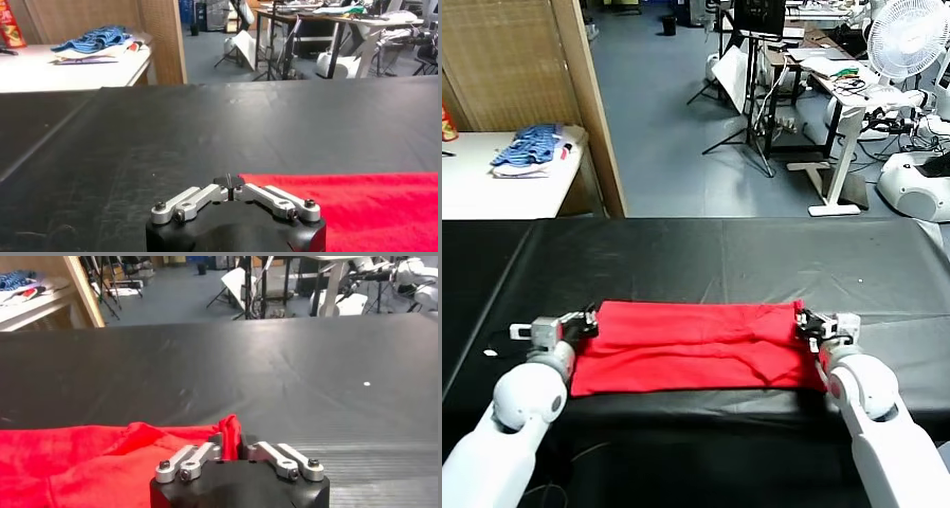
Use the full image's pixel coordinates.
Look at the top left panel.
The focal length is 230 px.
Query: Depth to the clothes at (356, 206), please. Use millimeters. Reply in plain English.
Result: Relative to the camera, the clothes at (356, 206) sits at a depth of 213 millimeters.
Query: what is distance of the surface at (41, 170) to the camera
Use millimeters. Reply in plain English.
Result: The range from the camera to the surface at (41, 170) is 281 millimeters.
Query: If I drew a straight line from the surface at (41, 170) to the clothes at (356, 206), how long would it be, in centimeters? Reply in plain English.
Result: The actual distance between the surface at (41, 170) and the clothes at (356, 206) is close to 36.2 centimeters.
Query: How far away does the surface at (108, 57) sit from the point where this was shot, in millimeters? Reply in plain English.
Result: Along the camera's viewing axis, the surface at (108, 57) is 712 millimeters out.
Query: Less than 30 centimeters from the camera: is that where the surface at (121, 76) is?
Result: No.
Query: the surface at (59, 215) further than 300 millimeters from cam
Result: No.
